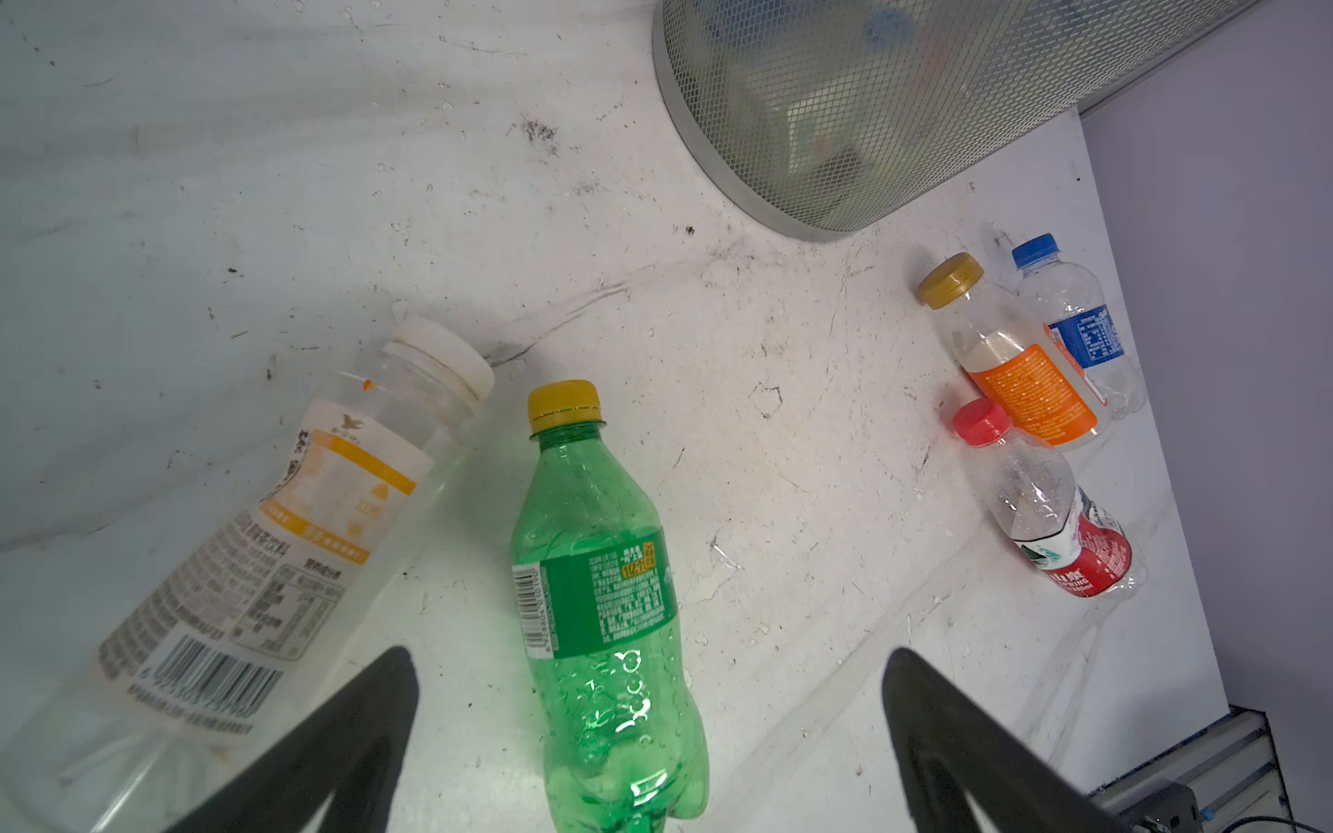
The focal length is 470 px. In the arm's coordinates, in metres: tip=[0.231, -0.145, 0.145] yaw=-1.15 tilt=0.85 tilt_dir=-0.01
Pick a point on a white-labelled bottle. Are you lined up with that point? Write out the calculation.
White-labelled bottle: at (210, 669)
Where the gripper would land if lowered vertically: (551, 629)
Gap right in the picture ≈ -0.088 m
Gap up in the picture ≈ -0.003 m
Picture right, in the arm's axes = (cos(yaw), sin(yaw)) = (cos(-1.15), sin(-1.15)) = (0.408, -0.913)
Picture up, in the arm's axes = (-sin(yaw), cos(yaw)) = (0.913, 0.408)
Move = gap right × picture right + gap up × picture up = -0.088 × (0.408, -0.913) + (-0.003) × (0.913, 0.408) = (-0.039, 0.079) m
New position = tip + move = (0.231, -0.145) + (-0.039, 0.079) = (0.192, -0.066) m
Length of the move = √((-0.039)² + 0.079²) = 0.088 m
Lined up (within 0.02 m)? 0.088 ≥ 0.02, so no
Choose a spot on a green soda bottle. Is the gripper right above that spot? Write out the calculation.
Green soda bottle: at (627, 753)
Where the gripper would land if lowered vertically: (551, 629)
Gap right in the picture ≈ 0.029 m
Gap up in the picture ≈ -0.038 m
Picture right, in the arm's axes = (cos(yaw), sin(yaw)) = (cos(-1.15), sin(-1.15)) = (0.408, -0.913)
Picture up, in the arm's axes = (-sin(yaw), cos(yaw)) = (0.913, 0.408)
Move = gap right × picture right + gap up × picture up = 0.029 × (0.408, -0.913) + (-0.038) × (0.913, 0.408) = (-0.023, -0.042) m
New position = tip + move = (0.231, -0.145) + (-0.023, -0.042) = (0.208, -0.187) m
Length of the move = √((-0.023)² + (-0.042)²) = 0.048 m
Lined up (within 0.02 m)? 0.048 ≥ 0.02, so no
